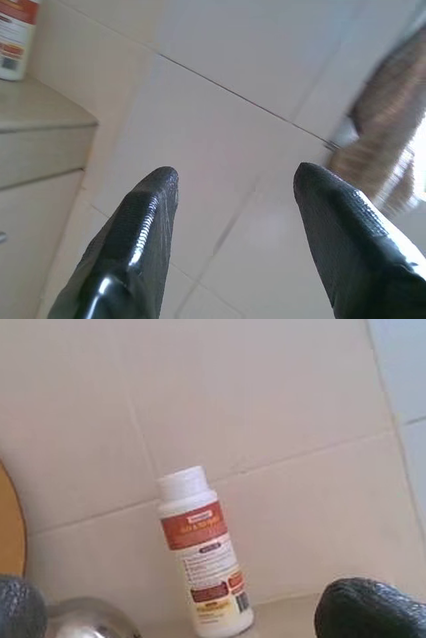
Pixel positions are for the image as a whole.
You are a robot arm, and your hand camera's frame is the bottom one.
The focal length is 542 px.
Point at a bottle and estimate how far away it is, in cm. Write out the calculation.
Position in the image: (201, 552)
Edge pixels: (176, 471), (229, 636)
Size in pixels = sqrt((229 - 176)**2 + (636 - 471)**2) = 173 px
Real size ~ 13.5 cm
Depth = focal length * real size / size in pixels = 542 * 13.5 / 173 = 42.3 cm
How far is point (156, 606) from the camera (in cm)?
51.5
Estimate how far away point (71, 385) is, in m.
0.509
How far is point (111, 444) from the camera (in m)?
0.504
